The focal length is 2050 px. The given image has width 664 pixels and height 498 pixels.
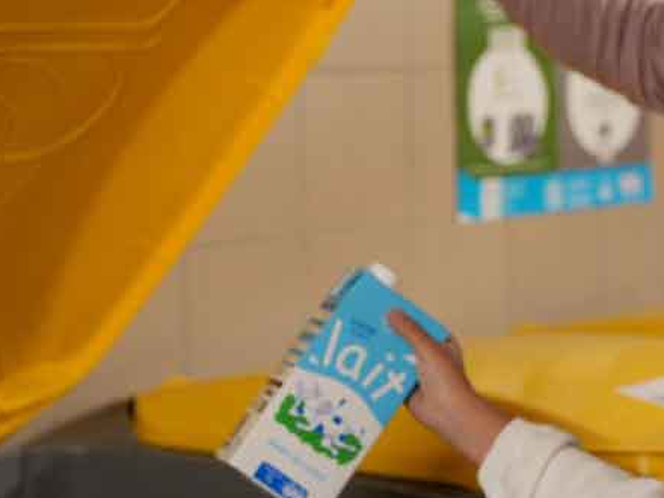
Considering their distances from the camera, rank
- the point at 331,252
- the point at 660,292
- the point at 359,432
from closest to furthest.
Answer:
the point at 359,432, the point at 331,252, the point at 660,292

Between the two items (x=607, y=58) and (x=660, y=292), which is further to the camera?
(x=660, y=292)

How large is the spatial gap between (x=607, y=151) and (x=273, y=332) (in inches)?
29.7

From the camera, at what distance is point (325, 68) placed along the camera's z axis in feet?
9.33

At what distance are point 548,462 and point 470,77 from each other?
1233 millimetres

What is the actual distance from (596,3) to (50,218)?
637mm

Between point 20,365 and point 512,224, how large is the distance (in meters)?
1.01

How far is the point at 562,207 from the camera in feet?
10.5

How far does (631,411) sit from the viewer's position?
7.30 feet

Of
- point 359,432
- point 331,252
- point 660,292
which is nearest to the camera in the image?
point 359,432

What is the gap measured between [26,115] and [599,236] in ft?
4.58

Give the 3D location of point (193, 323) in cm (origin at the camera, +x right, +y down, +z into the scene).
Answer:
(-18, 10, 272)

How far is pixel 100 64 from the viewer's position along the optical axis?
210 centimetres

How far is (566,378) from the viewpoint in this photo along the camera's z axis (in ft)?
7.77

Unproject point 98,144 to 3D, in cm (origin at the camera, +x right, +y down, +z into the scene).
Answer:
(-25, -11, 220)

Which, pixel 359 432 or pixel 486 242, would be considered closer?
pixel 359 432

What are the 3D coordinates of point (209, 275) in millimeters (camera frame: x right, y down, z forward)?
(-161, 34, 2724)

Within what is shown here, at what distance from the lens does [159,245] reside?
226 centimetres

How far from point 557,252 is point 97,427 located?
0.91 meters

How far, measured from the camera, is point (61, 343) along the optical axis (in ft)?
7.66

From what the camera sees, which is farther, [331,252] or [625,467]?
[331,252]

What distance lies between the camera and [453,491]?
7.31ft

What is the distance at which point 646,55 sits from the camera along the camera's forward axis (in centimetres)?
223
